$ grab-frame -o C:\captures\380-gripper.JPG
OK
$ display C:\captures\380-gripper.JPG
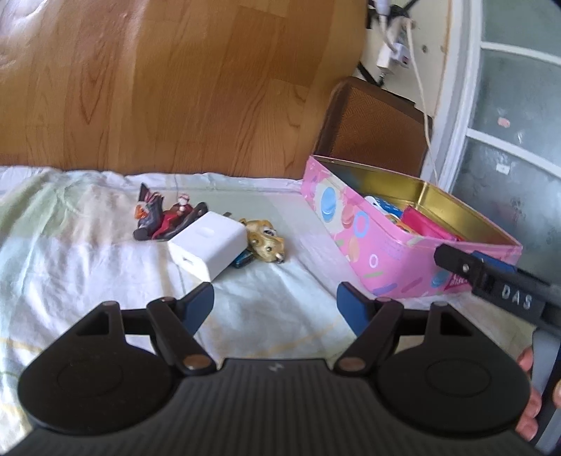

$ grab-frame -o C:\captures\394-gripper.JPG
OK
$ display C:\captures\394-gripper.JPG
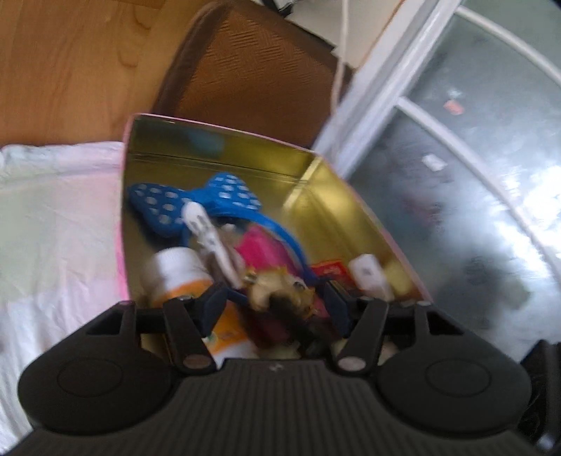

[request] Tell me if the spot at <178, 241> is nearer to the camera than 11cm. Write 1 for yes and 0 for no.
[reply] 0
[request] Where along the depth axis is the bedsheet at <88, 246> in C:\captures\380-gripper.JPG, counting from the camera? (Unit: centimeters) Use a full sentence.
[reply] Relative to the camera, the bedsheet at <88, 246> in C:\captures\380-gripper.JPG sits at a depth of 20.2cm.
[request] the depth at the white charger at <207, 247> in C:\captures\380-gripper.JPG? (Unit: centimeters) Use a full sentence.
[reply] The white charger at <207, 247> in C:\captures\380-gripper.JPG sits 20.2cm from the camera.
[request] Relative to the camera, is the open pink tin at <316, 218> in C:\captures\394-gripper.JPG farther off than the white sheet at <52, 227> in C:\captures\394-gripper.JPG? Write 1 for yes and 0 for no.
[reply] 1
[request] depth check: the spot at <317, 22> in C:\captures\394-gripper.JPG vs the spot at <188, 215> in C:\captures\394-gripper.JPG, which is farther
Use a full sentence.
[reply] Out of the spot at <317, 22> in C:\captures\394-gripper.JPG and the spot at <188, 215> in C:\captures\394-gripper.JPG, the one further from the camera is the spot at <317, 22> in C:\captures\394-gripper.JPG.
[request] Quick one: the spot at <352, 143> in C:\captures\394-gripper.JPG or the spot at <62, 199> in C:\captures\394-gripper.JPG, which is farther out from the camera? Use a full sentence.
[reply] Seen from the camera, of the spot at <62, 199> in C:\captures\394-gripper.JPG and the spot at <352, 143> in C:\captures\394-gripper.JPG the further one is the spot at <352, 143> in C:\captures\394-gripper.JPG.
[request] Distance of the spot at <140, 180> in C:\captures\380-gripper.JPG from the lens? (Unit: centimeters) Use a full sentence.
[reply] The spot at <140, 180> in C:\captures\380-gripper.JPG lies at roughly 38.2cm from the camera.
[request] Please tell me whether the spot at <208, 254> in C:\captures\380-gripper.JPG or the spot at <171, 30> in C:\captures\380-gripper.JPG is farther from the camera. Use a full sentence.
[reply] Between the spot at <208, 254> in C:\captures\380-gripper.JPG and the spot at <171, 30> in C:\captures\380-gripper.JPG, the greater distance from the camera belongs to the spot at <171, 30> in C:\captures\380-gripper.JPG.
